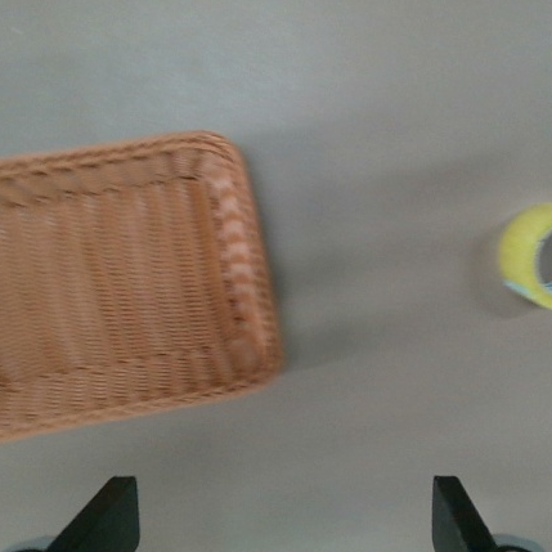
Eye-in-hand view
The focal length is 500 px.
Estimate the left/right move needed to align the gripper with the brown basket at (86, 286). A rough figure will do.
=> left: 22 cm
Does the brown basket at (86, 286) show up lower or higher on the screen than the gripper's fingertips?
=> higher
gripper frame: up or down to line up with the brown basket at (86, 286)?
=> up
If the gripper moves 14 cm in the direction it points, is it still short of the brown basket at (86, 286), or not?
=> yep
